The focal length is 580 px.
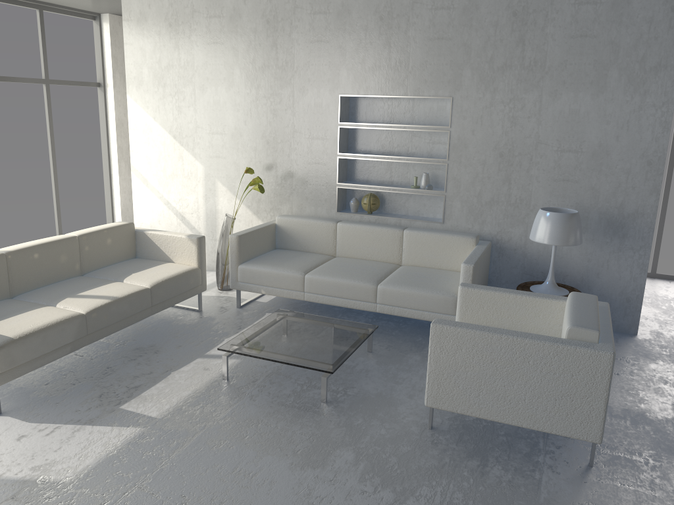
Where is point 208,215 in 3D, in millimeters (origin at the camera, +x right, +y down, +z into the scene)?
(-1215, -353, 5541)

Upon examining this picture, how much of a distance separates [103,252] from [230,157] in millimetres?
1540

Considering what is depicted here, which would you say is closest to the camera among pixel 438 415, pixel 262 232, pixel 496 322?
pixel 438 415

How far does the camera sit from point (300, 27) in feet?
15.7

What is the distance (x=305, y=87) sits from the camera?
489 centimetres

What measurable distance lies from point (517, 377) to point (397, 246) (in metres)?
2.10

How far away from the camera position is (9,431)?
111 inches

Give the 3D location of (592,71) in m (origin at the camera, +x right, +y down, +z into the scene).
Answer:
(1.78, -1.26, 4.06)

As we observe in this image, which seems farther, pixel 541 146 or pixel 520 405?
pixel 541 146

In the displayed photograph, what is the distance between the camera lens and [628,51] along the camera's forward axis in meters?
3.95

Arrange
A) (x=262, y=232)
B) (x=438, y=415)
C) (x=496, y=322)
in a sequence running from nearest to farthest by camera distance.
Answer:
(x=438, y=415) < (x=496, y=322) < (x=262, y=232)

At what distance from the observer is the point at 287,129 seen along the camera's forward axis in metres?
5.04

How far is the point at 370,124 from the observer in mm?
4743

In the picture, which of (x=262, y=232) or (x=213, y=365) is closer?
(x=213, y=365)

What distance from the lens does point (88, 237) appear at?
4.15 m

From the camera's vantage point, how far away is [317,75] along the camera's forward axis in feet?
15.9

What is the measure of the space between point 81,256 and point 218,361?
4.34 feet

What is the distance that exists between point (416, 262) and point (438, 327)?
1.87 m

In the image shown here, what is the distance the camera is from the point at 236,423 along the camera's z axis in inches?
116

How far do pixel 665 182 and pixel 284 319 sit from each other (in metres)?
4.07

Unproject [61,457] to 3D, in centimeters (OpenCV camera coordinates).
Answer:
(-124, 93, 264)

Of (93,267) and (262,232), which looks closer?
(93,267)

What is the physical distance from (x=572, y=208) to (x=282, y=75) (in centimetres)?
258
